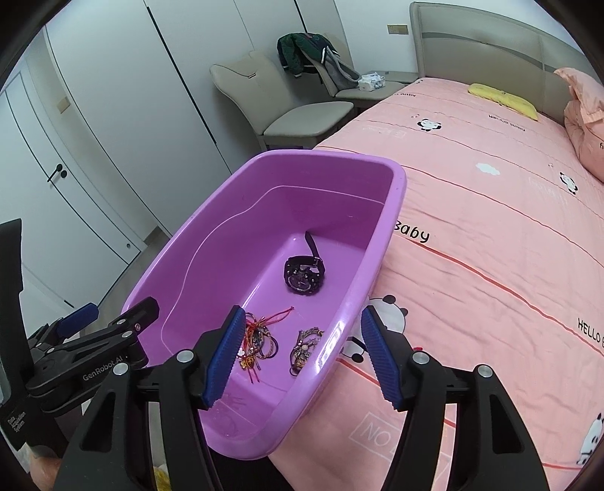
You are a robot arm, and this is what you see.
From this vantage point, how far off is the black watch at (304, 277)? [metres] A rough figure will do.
Looks like 0.36m.
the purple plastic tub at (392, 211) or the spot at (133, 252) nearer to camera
The purple plastic tub at (392, 211) is the nearer one.
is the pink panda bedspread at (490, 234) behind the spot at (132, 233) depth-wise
no
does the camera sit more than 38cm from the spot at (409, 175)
yes
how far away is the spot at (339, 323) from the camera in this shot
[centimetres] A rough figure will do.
Approximately 16cm.
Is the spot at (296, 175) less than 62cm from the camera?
yes
